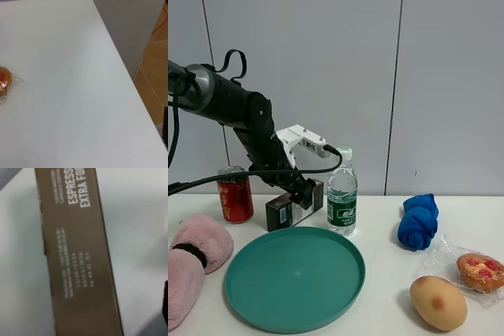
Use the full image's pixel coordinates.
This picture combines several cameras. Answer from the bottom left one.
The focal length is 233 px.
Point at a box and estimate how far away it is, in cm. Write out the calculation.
Position in the image: (78, 251)
Opposite edges: (43, 249), (107, 240)
Apparent size = √((107 − 43)² + (249 − 240)²) = 65 px
Real size ≈ 3.3 cm
Distance from the camera = focal length × real size / apparent size = 233 × 3.3 / 65 = 11.8 cm
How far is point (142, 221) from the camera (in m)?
0.18
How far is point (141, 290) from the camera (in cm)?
17.1
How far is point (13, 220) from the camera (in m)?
0.20
